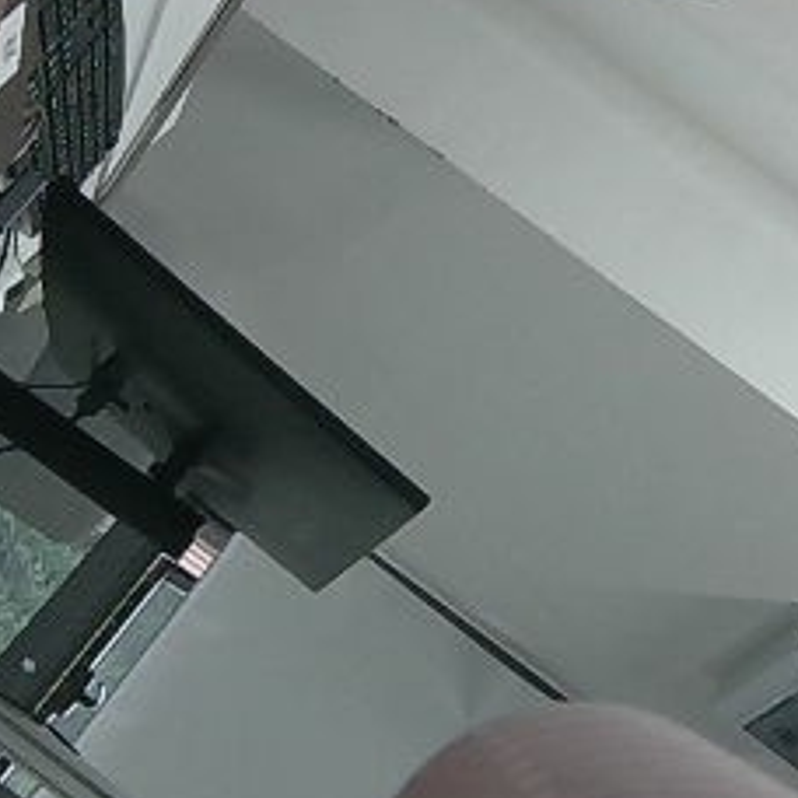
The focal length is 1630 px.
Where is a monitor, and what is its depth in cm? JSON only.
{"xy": [246, 449], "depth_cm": 117.5}
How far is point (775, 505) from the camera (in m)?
2.509
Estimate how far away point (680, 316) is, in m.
2.406
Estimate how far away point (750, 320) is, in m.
2.443
